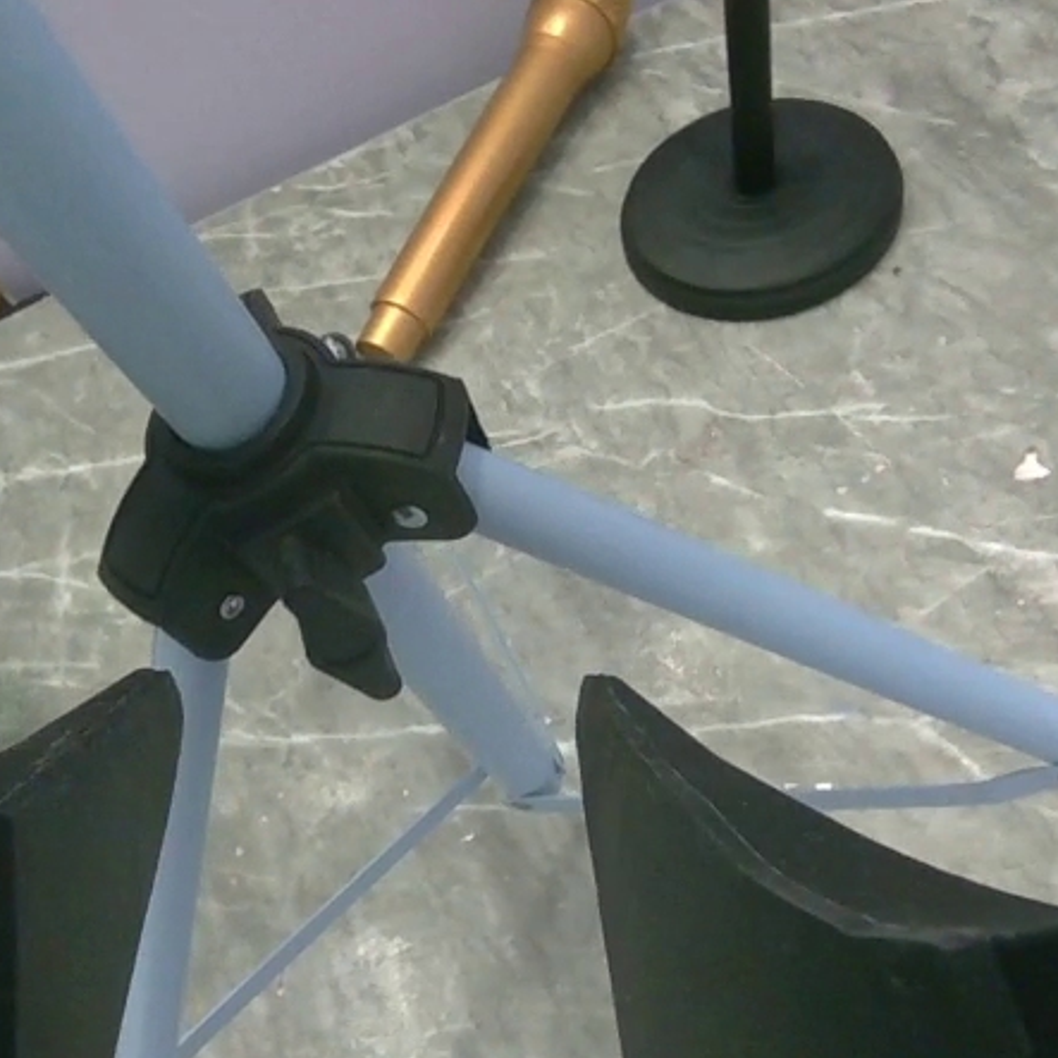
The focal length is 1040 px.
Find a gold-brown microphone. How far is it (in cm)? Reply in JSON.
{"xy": [490, 165], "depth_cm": 47.7}
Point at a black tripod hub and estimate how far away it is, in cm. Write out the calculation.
Position in the image: (290, 488)
Opposite edges: (263, 619), (345, 356)
Size in the image = sqrt((345 - 263)^2 + (619 - 356)^2) = 275 px
Physical size: about 4.4 cm
Depth = focal length * physical size / size in the image = 1040 * 4.4 / 275 = 16.6 cm
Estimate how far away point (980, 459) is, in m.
0.366
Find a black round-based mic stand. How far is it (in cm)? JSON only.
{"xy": [763, 177], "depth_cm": 42.4}
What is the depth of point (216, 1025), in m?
0.353
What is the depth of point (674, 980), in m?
0.093
